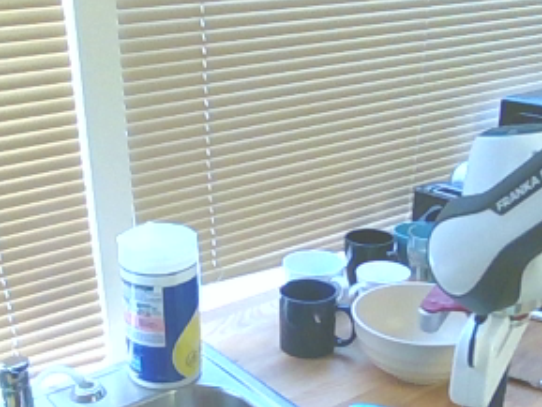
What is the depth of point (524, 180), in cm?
53.9
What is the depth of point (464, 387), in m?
0.713
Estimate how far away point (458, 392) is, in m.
0.719
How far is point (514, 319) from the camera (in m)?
0.742
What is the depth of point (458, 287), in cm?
61.0
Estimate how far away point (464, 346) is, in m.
0.706
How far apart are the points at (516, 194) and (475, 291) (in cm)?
8.9
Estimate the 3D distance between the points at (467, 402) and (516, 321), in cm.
10.0
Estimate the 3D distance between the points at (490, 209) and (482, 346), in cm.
17.7
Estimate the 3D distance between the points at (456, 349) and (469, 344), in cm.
2.2
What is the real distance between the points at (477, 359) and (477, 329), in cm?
2.8
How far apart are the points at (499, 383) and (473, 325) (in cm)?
18.9
